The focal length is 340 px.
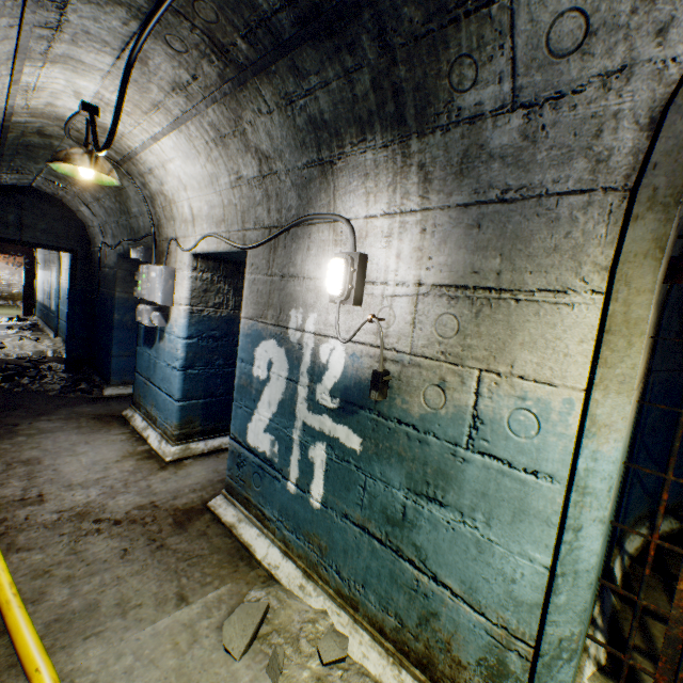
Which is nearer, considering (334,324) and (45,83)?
(334,324)

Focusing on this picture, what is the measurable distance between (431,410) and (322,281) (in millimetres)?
988

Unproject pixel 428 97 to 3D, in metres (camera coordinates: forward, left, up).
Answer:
(1.42, -0.36, 1.01)

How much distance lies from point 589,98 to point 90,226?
7081 millimetres

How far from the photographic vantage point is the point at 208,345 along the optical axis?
3660mm

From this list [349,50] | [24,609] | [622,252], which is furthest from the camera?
[24,609]

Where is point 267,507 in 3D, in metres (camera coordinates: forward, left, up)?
(2.40, 0.52, -1.17)

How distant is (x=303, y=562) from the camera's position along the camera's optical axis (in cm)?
213

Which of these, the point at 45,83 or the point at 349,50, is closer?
the point at 349,50

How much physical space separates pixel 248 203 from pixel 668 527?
16.1 feet

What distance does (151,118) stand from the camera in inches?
102

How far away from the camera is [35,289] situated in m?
12.3

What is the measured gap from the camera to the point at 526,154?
4.10ft

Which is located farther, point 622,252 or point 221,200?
point 221,200

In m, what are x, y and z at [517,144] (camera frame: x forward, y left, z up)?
(1.27, -0.65, 0.73)

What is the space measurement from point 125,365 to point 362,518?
16.4 ft

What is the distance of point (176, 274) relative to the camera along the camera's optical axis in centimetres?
356

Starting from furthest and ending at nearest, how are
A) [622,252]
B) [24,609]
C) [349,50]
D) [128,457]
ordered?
[128,457] > [24,609] > [349,50] > [622,252]

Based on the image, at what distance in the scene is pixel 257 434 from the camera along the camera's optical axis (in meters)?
2.50

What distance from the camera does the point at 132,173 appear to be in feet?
11.7

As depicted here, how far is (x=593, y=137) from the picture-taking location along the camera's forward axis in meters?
1.11

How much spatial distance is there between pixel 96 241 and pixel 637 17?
707 centimetres

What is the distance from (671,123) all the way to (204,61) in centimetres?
214
